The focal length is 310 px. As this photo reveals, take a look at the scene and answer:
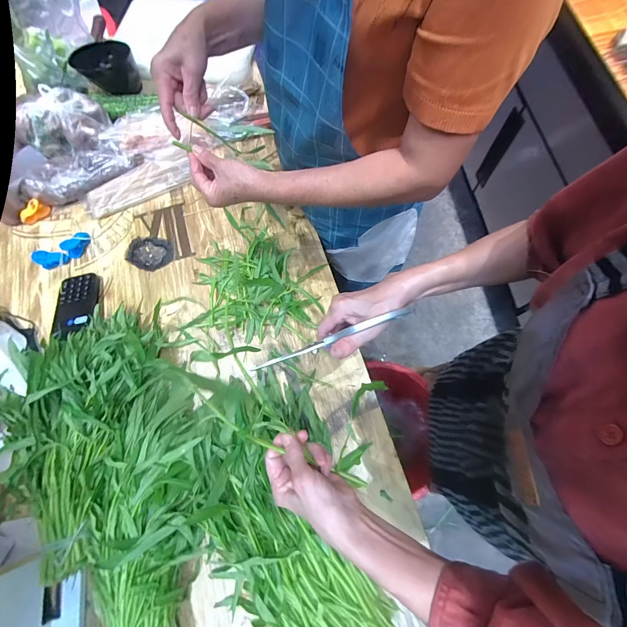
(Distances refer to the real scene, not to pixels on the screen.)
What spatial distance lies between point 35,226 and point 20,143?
0.187m

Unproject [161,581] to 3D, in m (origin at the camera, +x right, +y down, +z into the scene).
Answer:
(-0.204, 0.361, 0.416)

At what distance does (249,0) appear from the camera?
422 mm

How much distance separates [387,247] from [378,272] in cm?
7.6

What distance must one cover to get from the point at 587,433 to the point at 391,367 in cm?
72.5

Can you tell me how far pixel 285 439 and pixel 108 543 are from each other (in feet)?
0.984

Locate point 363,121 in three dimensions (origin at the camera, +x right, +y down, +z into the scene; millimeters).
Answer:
(66, -253, 410)

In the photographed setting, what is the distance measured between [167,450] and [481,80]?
0.590m

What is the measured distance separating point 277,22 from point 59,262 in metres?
0.599

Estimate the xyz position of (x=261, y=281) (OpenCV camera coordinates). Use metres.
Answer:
(-0.073, -0.045, 0.433)

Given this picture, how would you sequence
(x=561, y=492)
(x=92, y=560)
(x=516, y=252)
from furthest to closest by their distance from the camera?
(x=92, y=560)
(x=516, y=252)
(x=561, y=492)

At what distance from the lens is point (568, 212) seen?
0.270 metres

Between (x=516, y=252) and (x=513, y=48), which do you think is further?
(x=516, y=252)

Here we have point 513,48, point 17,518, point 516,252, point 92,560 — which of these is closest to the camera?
point 513,48

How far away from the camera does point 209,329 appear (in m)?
0.587

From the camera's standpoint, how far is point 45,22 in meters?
0.743

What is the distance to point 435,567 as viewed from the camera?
291mm

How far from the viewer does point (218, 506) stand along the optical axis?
0.414 m

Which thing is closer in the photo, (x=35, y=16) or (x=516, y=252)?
(x=516, y=252)

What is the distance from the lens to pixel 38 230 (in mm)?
667

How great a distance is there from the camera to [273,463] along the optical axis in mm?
350

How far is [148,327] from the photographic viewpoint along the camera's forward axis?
592 millimetres

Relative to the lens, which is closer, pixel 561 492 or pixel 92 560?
pixel 561 492
